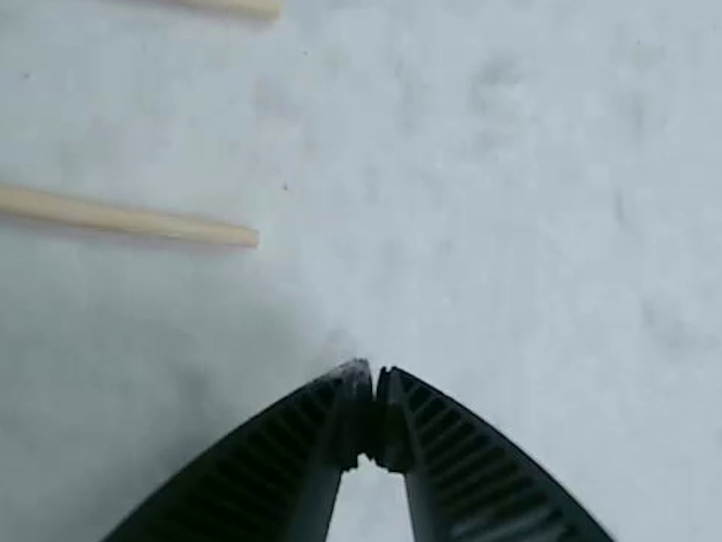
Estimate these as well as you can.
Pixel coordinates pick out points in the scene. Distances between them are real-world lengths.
Please give distance of point 362,289 from point 654,23. Use a full sentence. -> The segment joining point 362,289 and point 654,23 has a length of 4.5 inches.
What's the 3D distance point 362,518 to point 97,362? Use a full sentence. -> A string stretched from point 362,518 to point 97,362 would measure 2.5 inches.
Report the depth value at point 362,289. Use a full sentence. -> The z-distance from the camera to point 362,289 is 5.9 inches.
